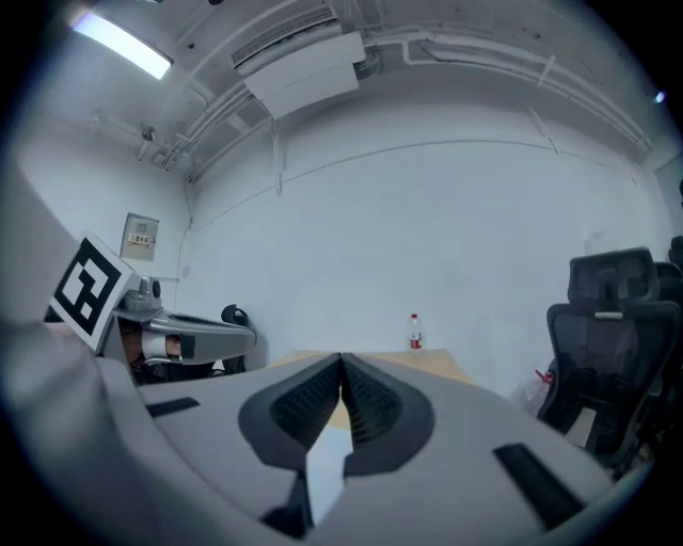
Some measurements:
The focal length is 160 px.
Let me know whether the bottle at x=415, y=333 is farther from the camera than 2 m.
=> no
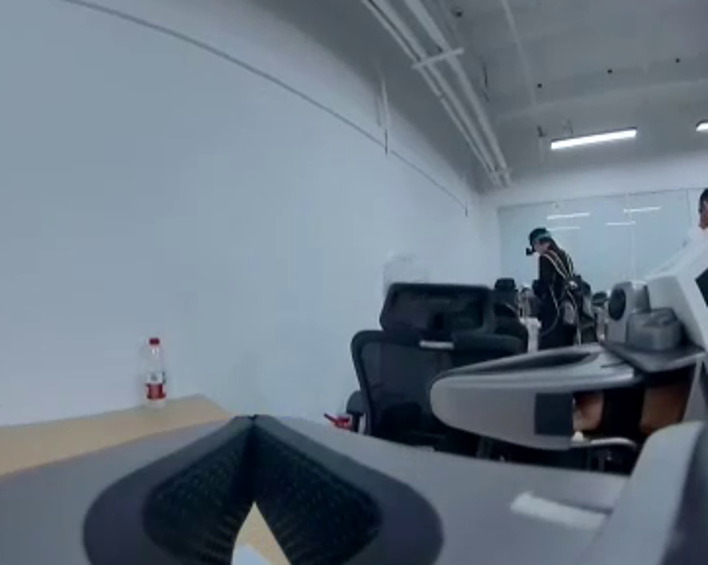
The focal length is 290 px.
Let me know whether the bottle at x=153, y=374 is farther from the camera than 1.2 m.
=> no
